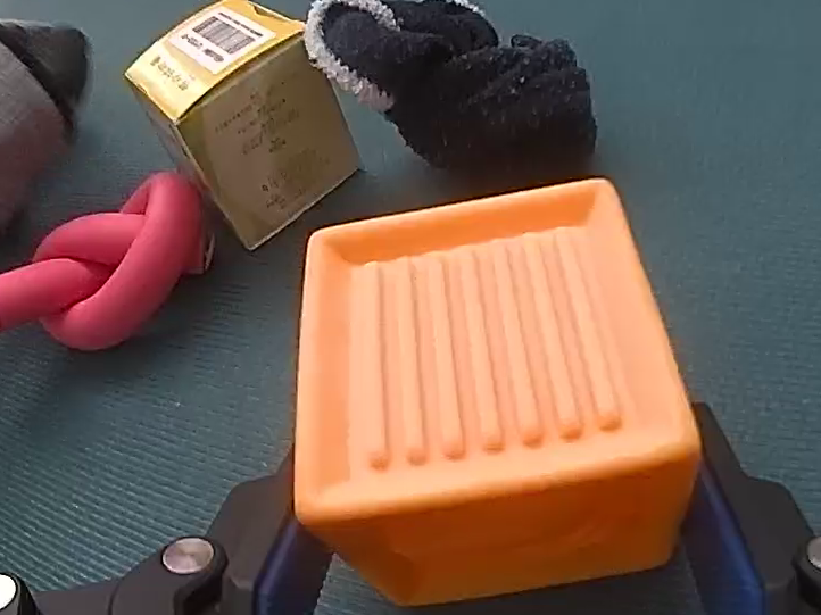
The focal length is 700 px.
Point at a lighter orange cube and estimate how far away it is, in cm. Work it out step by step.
Pixel: (494, 415)
Opposite edges: (295, 432), (675, 363)
Size in pixels = √((675 - 295)² + (432 - 363)²) = 386 px
Physical size ≈ 5.3 cm
Depth = focal length · physical size / size in pixels = 700 · 5.3 / 386 = 9.6 cm
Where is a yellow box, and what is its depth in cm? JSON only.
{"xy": [253, 123], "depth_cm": 17.3}
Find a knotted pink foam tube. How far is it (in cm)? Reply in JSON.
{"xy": [101, 271], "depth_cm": 17.6}
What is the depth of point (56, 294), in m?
0.163
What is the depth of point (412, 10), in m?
0.172
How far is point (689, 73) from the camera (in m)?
0.223
